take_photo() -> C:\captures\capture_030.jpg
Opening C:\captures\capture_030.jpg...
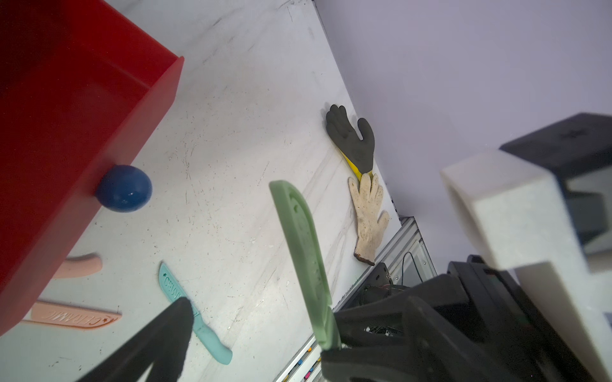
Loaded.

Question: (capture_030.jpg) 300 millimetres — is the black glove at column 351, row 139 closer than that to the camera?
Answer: no

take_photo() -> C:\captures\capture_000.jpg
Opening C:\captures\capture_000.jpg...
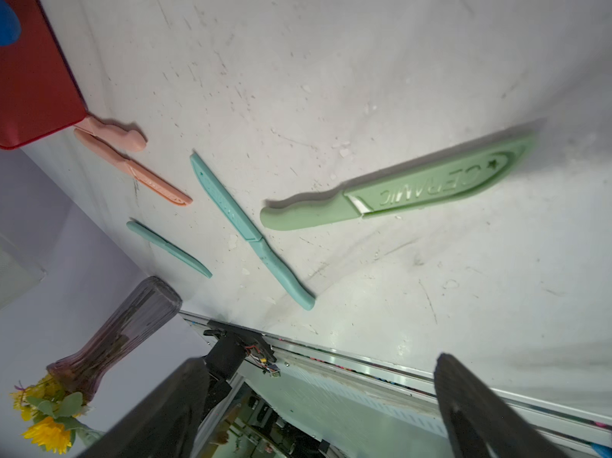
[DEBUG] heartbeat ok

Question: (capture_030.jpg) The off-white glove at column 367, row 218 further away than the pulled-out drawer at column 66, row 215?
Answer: yes

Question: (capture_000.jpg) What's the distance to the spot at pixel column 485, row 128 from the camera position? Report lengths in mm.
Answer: 99 millimetres

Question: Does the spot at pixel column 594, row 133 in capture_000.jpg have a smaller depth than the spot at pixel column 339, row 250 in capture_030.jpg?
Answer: yes

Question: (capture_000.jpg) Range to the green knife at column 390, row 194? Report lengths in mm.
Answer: 136 millimetres

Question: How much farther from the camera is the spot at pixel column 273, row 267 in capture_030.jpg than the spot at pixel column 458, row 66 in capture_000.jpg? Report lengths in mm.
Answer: 304 millimetres

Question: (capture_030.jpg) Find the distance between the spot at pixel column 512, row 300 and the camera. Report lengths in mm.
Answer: 109 millimetres

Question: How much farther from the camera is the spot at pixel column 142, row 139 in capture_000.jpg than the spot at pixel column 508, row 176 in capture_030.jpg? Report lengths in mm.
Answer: 169 millimetres

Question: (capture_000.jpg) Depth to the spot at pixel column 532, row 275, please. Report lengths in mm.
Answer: 125 millimetres

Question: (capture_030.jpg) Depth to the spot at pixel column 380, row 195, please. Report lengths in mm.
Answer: 598 millimetres

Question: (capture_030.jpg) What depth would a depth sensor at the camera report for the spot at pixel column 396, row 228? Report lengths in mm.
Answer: 633 millimetres

